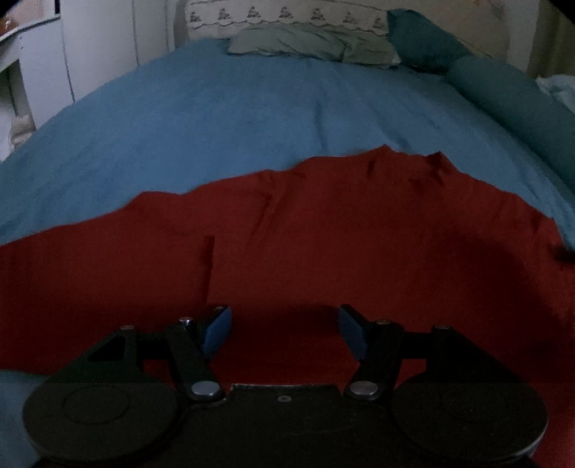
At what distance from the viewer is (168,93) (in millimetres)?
411

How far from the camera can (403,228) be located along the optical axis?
0.208 metres

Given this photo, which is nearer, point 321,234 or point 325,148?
point 321,234

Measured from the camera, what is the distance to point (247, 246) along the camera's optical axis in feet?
0.614

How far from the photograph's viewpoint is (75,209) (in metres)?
0.212

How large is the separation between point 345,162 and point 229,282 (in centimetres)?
17.3

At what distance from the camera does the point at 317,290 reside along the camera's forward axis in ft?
0.554

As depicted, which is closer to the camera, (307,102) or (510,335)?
(510,335)

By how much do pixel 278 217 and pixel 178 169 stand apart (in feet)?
0.431

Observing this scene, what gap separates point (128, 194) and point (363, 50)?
89.9cm

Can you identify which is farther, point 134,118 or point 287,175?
point 134,118

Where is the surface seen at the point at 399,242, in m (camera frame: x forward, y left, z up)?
(0.197, -0.086, 0.007)

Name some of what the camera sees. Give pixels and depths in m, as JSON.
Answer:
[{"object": "red sweater", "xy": [323, 234], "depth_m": 0.199}, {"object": "teal pillow", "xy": [424, 40], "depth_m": 0.719}]

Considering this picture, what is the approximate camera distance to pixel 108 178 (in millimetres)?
244

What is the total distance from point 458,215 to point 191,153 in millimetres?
289

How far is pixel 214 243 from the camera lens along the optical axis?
0.187 metres

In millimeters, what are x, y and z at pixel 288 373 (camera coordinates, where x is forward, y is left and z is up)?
(136, 1, -67)

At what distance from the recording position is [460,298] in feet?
0.552
